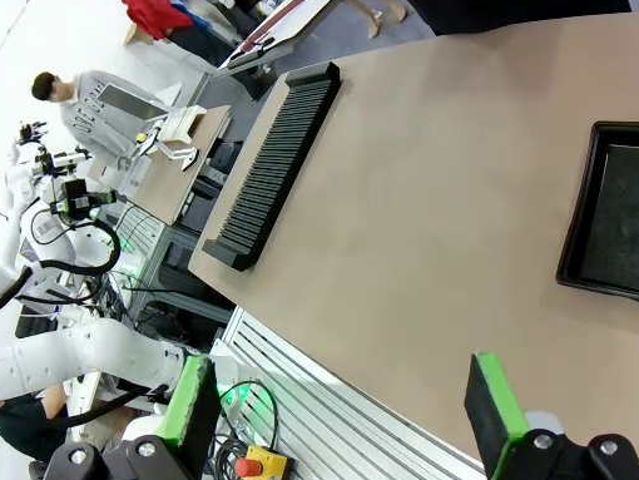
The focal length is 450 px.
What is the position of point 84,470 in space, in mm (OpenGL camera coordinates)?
(-56, -55, -87)

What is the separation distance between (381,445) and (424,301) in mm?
296

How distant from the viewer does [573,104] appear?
1.589ft

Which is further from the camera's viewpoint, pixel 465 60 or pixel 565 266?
pixel 465 60

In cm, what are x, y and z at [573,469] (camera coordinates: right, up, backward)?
(5.9, -5.4, -8.4)

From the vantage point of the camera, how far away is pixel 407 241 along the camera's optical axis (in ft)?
2.03

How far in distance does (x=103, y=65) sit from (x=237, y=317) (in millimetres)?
4255

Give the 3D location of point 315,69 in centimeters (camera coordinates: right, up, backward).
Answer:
(-1.1, 37.9, -95.6)

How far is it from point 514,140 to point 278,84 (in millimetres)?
799

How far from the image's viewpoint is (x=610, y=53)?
18.07 inches

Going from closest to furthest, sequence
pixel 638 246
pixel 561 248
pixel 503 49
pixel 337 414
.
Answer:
pixel 638 246, pixel 561 248, pixel 503 49, pixel 337 414

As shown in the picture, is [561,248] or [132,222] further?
[132,222]

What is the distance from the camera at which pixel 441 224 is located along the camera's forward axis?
584mm

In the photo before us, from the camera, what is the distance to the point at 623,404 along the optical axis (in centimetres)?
32.5

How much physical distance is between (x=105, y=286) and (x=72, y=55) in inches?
127.52

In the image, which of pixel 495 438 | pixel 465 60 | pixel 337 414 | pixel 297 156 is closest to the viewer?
pixel 495 438

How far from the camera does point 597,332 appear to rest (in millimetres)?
375

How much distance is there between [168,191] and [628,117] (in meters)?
2.02

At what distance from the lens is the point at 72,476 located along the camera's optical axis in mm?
84

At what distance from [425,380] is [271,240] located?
0.47m

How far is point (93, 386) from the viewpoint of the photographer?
1.95 metres

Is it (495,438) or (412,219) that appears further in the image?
(412,219)

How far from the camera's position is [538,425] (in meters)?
0.10
